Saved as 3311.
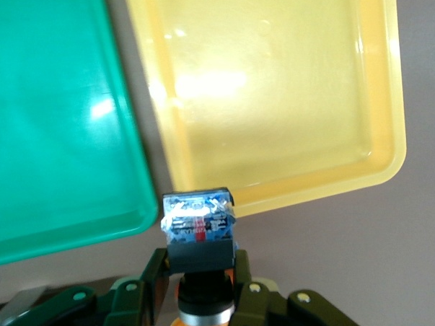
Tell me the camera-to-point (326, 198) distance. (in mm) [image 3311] 348mm
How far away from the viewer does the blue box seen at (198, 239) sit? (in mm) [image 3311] 146mm
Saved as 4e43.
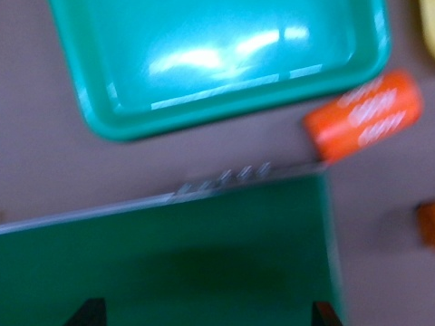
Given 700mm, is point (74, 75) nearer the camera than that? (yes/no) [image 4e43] yes
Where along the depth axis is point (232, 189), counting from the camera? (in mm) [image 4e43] 247mm
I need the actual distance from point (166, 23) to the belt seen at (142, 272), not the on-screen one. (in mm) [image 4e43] 203mm
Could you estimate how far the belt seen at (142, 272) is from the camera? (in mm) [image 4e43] 257mm
